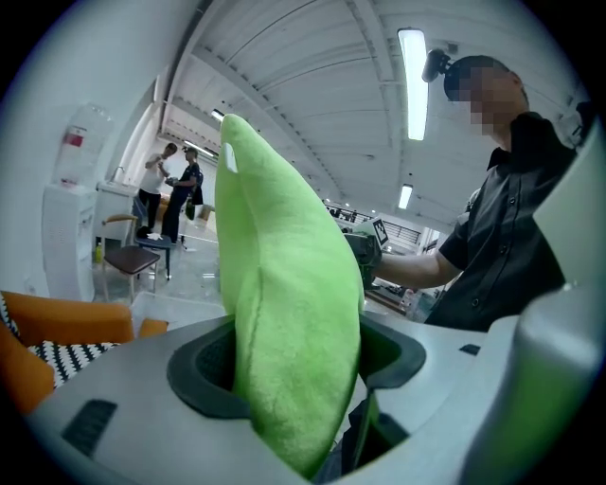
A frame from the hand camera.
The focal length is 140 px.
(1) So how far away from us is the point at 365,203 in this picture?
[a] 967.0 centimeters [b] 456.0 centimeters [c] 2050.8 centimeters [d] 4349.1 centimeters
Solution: [b]
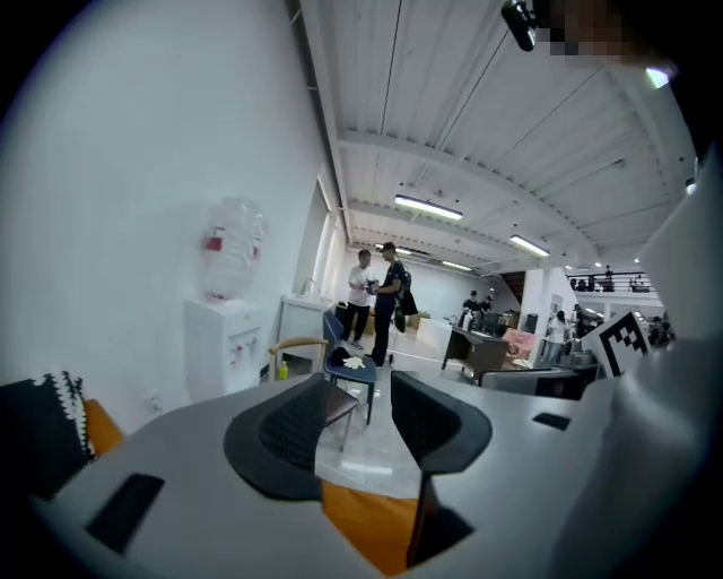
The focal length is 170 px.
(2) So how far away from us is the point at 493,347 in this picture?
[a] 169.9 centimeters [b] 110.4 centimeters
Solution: [a]
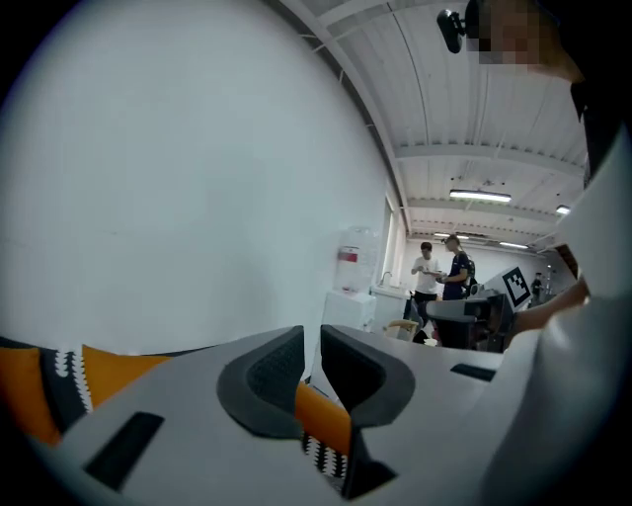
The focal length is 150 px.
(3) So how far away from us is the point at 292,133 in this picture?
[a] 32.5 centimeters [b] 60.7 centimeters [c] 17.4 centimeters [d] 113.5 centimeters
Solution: [b]
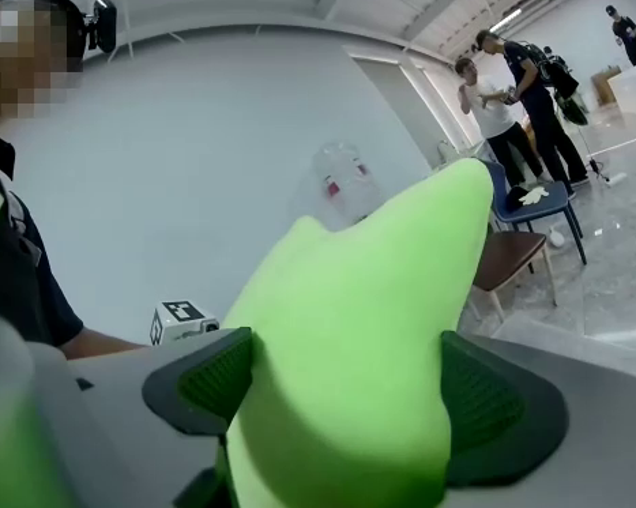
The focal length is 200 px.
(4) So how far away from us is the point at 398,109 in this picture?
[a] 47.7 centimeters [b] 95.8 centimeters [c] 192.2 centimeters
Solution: [c]
